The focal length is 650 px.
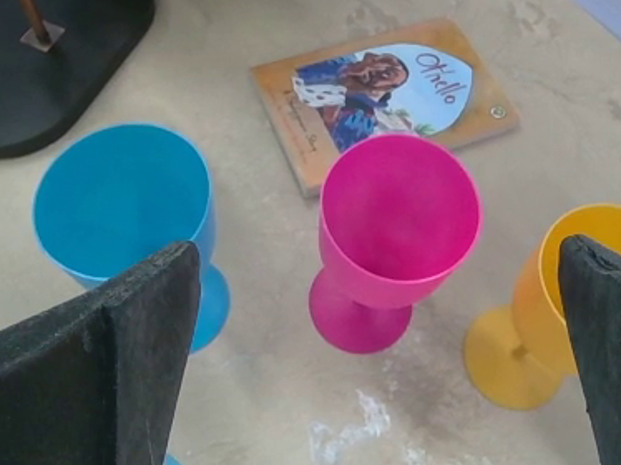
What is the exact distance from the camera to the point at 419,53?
0.566m

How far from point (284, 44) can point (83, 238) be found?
286 millimetres

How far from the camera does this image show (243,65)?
21.98 inches

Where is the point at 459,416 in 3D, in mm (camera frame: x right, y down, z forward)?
(102, 125, 450)

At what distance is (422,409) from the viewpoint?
0.450 metres

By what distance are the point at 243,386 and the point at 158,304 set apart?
33.6 cm

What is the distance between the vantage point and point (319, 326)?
46.8 centimetres

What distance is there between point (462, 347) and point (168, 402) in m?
0.365

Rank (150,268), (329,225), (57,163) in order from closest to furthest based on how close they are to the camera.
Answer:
(150,268) → (57,163) → (329,225)

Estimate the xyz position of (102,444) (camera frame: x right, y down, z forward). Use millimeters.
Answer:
(-31, 32, 105)

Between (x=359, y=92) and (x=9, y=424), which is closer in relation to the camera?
(x=9, y=424)

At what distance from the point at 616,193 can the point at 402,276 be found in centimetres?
23.6

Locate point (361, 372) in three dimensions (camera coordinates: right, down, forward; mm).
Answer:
(36, 96, 459)

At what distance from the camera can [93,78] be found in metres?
0.525

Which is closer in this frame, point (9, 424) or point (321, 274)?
point (9, 424)

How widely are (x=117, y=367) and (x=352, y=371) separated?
362 mm

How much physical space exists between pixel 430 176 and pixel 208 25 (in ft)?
1.003

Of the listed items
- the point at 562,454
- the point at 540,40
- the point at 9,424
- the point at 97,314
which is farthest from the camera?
the point at 540,40

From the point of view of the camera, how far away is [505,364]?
46.2 centimetres

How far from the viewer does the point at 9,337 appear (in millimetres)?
99

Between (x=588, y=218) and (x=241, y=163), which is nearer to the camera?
(x=588, y=218)

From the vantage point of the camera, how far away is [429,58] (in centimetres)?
56.4

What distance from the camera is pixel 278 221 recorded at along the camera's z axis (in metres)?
0.501
